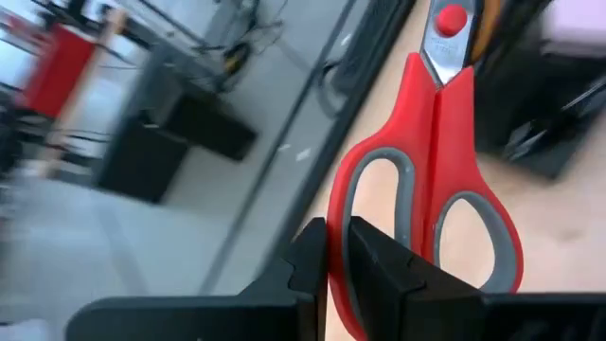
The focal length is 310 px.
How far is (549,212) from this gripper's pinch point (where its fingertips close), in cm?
24.2

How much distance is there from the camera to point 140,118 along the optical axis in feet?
6.673

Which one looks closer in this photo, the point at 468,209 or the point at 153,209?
the point at 468,209

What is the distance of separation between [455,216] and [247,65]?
2.360 m

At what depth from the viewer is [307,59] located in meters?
2.012

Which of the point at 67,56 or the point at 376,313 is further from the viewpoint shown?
the point at 67,56

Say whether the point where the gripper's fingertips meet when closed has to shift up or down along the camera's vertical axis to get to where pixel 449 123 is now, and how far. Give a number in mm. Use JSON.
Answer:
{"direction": "up", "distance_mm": 37}

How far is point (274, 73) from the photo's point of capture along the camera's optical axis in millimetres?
2166

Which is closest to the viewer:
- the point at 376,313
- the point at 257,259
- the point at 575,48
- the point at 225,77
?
the point at 376,313

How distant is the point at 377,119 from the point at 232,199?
5.628 ft

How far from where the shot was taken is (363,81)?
1.378 ft

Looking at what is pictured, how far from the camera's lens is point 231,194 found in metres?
2.022

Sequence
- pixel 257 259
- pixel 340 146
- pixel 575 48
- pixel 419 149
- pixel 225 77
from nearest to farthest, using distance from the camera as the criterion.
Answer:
pixel 419 149 → pixel 575 48 → pixel 340 146 → pixel 257 259 → pixel 225 77

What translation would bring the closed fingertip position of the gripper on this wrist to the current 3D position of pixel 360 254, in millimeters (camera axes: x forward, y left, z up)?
(-24, -5, -3)

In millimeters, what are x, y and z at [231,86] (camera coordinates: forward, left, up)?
(2389, 579, 682)

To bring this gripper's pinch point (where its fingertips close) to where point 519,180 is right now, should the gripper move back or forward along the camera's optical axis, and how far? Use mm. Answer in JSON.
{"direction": "forward", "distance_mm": 165}

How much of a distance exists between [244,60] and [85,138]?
1.436 m

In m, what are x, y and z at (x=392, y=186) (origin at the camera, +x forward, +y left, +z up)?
(0.351, -0.100, -0.014)

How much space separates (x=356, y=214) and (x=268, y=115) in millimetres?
1765

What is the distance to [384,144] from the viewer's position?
0.102 meters

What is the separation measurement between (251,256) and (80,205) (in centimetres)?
308.7

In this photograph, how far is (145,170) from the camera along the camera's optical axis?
225.1 centimetres

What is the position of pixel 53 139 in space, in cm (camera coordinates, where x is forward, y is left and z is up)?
(190.7, 158.7, 21.6)

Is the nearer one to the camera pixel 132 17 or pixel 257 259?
pixel 257 259

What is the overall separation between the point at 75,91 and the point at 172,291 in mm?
1412

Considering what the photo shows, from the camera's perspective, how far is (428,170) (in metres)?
0.108

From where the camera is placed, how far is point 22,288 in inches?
150.73
